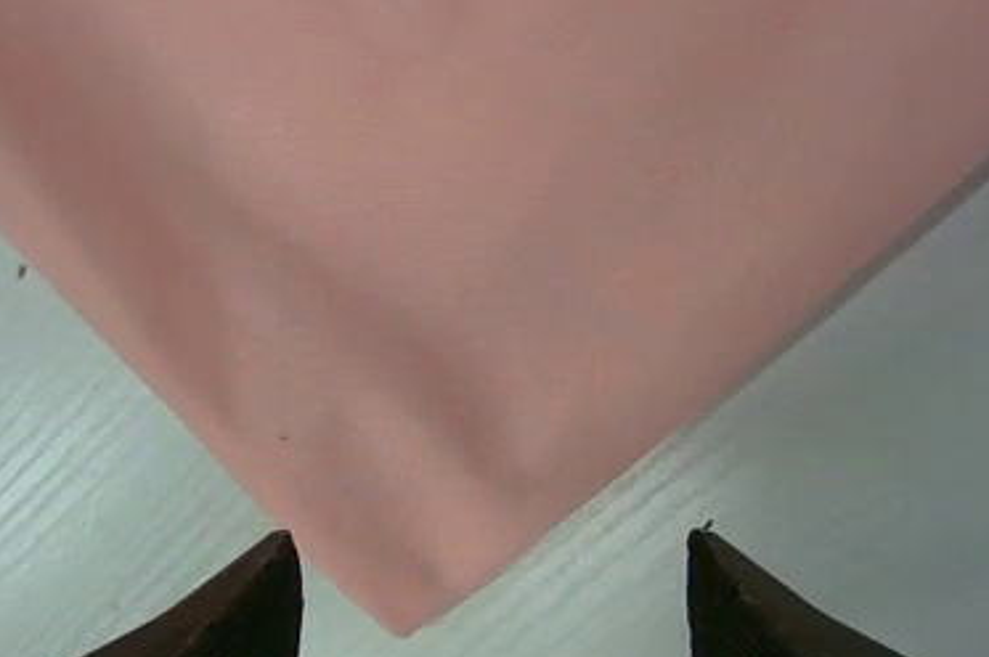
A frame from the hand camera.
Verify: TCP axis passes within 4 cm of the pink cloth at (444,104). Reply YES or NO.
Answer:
YES.
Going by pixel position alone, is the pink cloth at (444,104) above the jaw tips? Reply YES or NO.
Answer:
YES.
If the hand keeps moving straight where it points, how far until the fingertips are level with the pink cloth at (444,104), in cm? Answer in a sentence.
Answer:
Depth-wise, along the approach, the pink cloth at (444,104) lies in front of the fingers by 8.1 cm.
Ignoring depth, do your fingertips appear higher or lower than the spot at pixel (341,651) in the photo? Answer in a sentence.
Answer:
The fingertips are higher in the photo.
